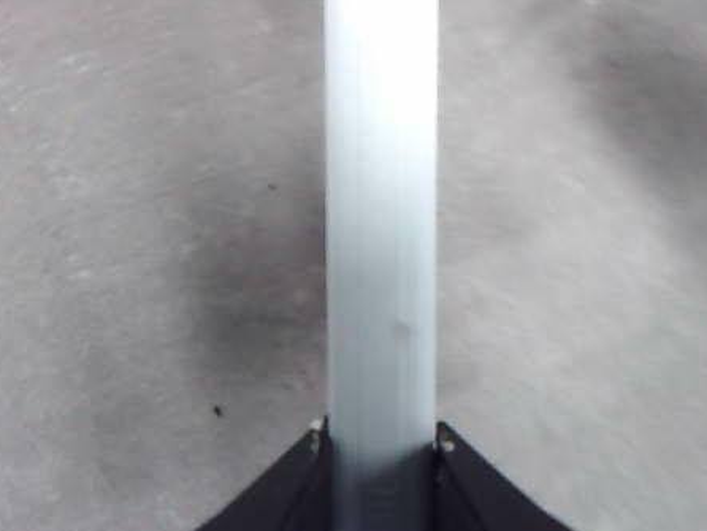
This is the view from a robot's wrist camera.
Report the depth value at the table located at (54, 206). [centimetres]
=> about 37.0 centimetres
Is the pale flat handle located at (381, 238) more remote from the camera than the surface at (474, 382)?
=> no
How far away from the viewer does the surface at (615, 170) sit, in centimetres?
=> about 39.6 centimetres
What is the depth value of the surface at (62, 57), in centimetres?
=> about 40.8 centimetres
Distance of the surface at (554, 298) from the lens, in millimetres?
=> about 362 millimetres
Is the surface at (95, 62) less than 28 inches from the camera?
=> yes
